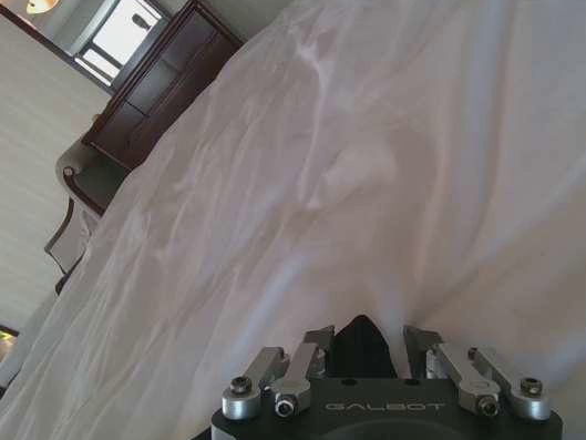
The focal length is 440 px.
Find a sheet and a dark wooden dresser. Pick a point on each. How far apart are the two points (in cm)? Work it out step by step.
Sheet: pixel (466, 155), depth ≈ 23.0 cm
Dark wooden dresser: pixel (185, 58), depth ≈ 263.5 cm
Gap in the image plane ≈ 151.7 cm
Depth gap = 263.5 - 23.0 = 240.5 cm
Straight-line distance = √(gap in the image plane² + depth gap²) = √(151.7² + 240.5²) = 284.3 cm
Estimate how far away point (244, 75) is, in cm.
99.9
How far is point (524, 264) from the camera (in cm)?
17.5
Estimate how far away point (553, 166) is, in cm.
18.6
